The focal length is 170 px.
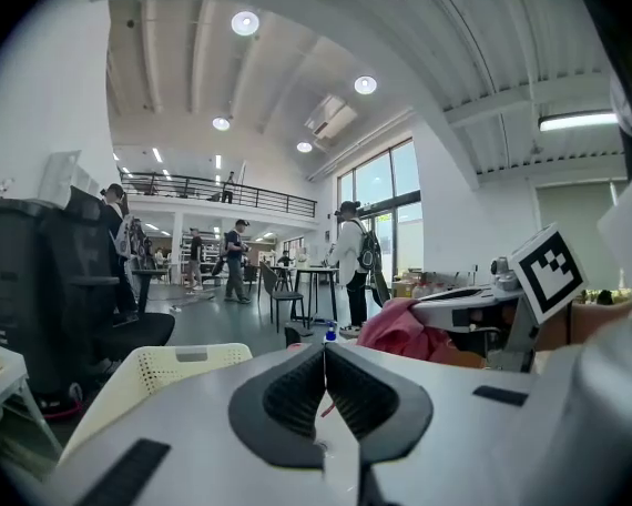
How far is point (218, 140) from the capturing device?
5.087 meters

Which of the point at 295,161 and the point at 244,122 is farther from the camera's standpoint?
the point at 295,161

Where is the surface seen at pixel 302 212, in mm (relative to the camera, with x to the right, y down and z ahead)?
(-577, -1687, 6849)

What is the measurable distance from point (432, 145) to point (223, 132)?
6.764 metres

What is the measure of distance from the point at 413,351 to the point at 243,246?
10.736 feet

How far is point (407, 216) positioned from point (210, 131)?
7.257m

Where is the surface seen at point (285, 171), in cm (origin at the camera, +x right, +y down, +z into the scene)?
(-126.6, -338.4, 651.6)

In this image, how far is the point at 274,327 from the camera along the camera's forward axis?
1.925 metres

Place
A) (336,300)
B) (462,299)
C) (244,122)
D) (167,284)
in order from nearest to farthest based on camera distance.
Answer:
(462,299) < (336,300) < (167,284) < (244,122)

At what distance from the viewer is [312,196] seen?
279.43 inches

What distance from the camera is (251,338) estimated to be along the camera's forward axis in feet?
5.231

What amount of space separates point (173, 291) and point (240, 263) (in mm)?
2219

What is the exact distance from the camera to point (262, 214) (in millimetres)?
5819

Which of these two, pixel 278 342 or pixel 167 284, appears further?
pixel 167 284

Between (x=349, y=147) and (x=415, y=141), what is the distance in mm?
2052

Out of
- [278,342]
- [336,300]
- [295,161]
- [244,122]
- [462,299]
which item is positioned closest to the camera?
[462,299]

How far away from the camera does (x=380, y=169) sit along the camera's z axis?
4789mm

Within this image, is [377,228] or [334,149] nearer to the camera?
[377,228]

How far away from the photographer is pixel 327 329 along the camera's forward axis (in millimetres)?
1933

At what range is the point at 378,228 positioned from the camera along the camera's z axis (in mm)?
4869

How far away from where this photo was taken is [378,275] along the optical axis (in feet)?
5.622

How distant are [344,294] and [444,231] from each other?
9.122 ft

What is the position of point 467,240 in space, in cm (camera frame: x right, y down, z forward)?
(295.3, -27.2, 259.7)
